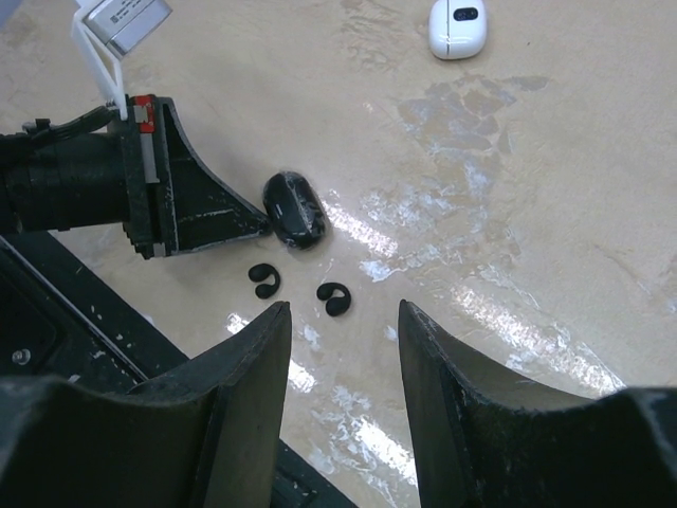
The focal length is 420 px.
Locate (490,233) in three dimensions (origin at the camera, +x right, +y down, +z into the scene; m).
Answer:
(0.103, -0.020, 0.300)

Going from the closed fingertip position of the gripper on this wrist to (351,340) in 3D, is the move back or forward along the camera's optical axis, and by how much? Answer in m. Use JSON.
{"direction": "forward", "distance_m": 0.155}

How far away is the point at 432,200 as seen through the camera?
0.316 meters

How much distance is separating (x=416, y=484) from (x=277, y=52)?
1.230 feet

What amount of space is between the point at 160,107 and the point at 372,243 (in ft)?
0.554

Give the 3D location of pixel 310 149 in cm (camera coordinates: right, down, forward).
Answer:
(-3.1, -9.3, 35.1)

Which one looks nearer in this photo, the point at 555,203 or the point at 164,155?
the point at 164,155

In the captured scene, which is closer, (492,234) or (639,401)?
(639,401)

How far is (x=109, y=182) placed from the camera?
0.242m

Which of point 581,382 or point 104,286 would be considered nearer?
point 581,382

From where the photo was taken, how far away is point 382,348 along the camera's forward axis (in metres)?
0.297

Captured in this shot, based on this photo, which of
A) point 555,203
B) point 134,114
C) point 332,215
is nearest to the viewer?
point 134,114

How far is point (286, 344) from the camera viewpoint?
0.449 feet

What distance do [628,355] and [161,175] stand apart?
31.3cm

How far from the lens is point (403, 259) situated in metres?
0.310

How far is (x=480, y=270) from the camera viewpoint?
295 mm

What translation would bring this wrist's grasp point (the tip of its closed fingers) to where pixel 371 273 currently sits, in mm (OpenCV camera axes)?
(20, -8, 163)

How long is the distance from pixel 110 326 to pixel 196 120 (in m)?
0.200

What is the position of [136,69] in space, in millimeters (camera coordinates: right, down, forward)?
(-214, -195, 420)

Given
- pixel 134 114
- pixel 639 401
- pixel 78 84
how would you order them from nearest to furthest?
1. pixel 639 401
2. pixel 134 114
3. pixel 78 84

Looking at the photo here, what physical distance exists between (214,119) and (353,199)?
0.526 feet

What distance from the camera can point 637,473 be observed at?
32 millimetres

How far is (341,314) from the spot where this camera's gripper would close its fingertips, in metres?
0.162

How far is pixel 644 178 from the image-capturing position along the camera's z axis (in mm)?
285

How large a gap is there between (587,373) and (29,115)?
0.571 meters

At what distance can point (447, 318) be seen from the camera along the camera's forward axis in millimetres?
292

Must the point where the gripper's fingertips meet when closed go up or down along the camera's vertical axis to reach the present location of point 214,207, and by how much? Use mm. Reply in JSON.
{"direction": "up", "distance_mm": 54}
